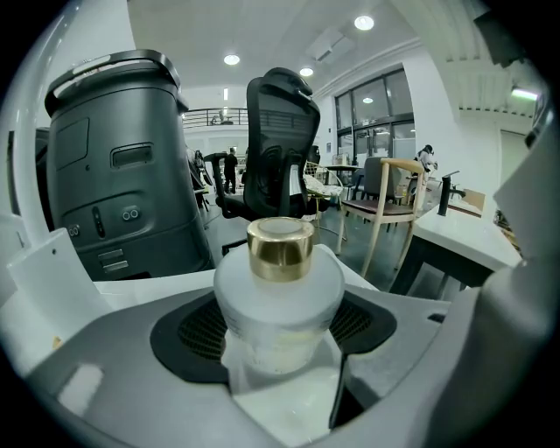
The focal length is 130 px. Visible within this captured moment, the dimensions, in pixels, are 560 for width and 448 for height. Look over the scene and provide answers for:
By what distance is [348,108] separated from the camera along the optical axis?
13.199 feet

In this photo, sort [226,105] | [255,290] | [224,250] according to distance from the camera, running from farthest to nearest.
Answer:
1. [226,105]
2. [224,250]
3. [255,290]

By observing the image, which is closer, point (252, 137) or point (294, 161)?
point (252, 137)

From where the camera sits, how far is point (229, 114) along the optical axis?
4158 mm

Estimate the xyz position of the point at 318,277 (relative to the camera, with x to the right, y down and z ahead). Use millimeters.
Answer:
(26, 35, 79)

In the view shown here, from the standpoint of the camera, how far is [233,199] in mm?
713

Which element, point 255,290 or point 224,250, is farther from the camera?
point 224,250

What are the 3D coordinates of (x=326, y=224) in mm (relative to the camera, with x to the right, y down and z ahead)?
(653, 24, 1749)

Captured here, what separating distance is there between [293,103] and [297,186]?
42.7cm

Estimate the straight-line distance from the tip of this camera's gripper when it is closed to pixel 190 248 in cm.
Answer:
44.8

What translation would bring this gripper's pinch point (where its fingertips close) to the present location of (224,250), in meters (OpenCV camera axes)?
(-0.457, 0.178, 0.927)

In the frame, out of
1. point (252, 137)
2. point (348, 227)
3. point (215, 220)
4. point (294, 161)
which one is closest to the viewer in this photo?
point (252, 137)

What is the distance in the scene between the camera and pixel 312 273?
81mm

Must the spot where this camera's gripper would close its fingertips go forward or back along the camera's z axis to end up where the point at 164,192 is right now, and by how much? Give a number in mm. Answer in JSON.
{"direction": "forward", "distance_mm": 213}

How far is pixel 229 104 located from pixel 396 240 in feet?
21.325

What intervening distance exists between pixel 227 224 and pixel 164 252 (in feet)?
4.808

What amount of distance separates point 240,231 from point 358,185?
68.26 inches

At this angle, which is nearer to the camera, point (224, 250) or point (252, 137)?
point (252, 137)

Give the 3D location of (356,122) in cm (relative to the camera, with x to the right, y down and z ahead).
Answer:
(304.9, -393.0, 405.3)

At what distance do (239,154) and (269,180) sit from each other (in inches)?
192.79

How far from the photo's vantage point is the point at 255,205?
2.030 feet

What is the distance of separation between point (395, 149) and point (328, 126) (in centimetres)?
297.2

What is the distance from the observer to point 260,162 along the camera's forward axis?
583 mm

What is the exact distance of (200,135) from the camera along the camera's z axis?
12.715 ft

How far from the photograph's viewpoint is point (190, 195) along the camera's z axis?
0.448 metres

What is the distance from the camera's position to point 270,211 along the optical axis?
25.72 inches

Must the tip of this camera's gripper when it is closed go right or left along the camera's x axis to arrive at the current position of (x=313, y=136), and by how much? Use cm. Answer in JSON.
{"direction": "right", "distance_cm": 20.0}
